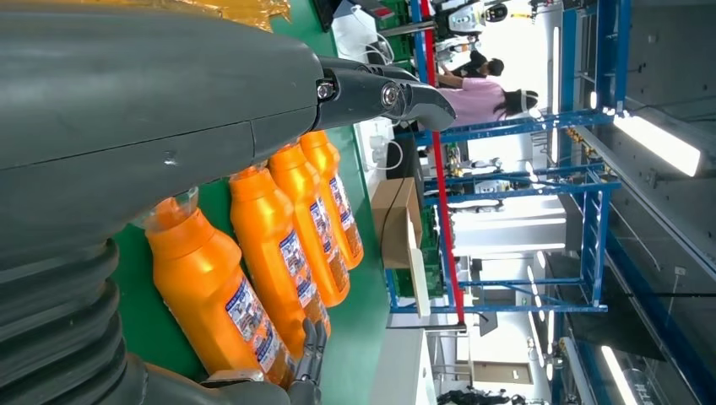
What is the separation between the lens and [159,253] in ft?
1.017

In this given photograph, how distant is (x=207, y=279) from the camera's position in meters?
0.320

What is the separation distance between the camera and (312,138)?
0.601m

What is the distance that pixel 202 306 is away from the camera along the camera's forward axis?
321 mm
